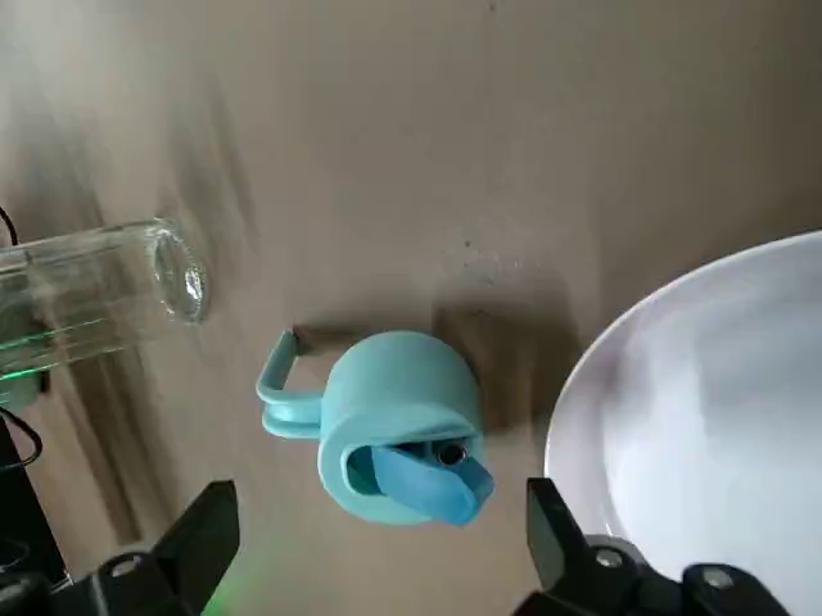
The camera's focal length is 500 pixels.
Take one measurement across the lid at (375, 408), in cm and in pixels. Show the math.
Real size ≈ 7.1 cm
Opposite edges: (375, 334), (375, 521)
Apparent size = 521 - 334 = 187 px
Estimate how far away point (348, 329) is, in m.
0.258
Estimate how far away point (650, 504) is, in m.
0.171
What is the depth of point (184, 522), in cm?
11.7
